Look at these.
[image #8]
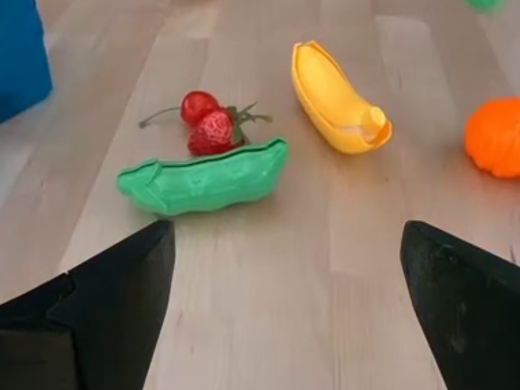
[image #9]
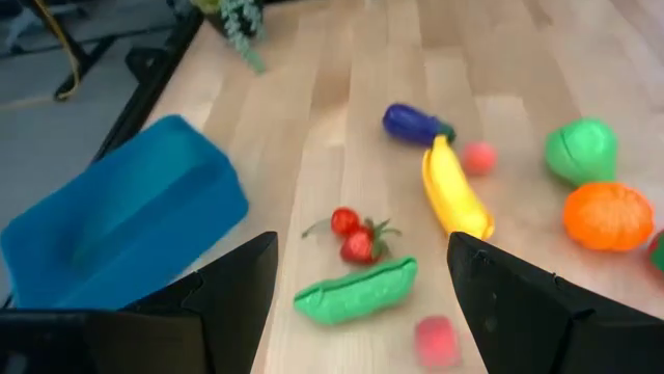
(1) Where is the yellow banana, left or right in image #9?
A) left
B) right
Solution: B) right
